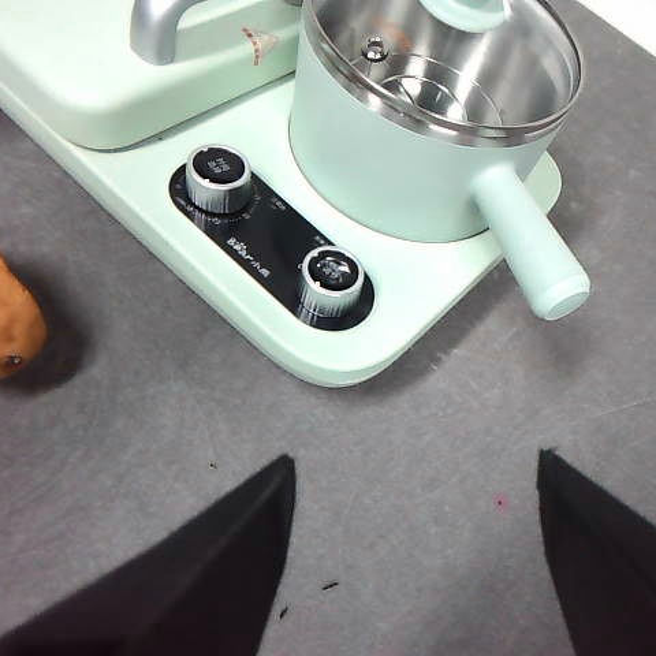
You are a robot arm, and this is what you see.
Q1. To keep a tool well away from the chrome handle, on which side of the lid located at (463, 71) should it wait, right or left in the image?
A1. right

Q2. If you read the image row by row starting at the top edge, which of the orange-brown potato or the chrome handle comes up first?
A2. the chrome handle

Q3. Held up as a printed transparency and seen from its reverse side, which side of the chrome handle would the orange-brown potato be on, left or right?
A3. right

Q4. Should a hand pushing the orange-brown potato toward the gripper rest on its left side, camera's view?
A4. yes

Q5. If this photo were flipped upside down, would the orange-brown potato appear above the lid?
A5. yes

